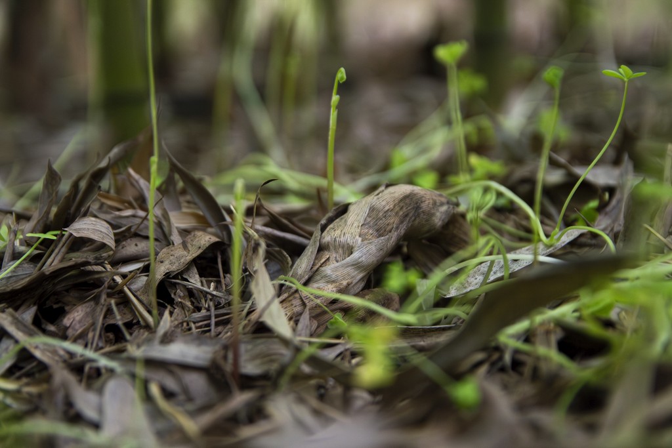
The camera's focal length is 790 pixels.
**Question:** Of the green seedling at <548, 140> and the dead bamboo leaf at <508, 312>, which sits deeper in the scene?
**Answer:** green seedling

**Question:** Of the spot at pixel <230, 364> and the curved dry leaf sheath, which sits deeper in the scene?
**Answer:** curved dry leaf sheath

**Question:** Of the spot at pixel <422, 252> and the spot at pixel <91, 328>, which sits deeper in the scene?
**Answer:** spot at pixel <422, 252>

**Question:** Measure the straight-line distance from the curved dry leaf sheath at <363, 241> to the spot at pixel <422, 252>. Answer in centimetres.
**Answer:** 3.9

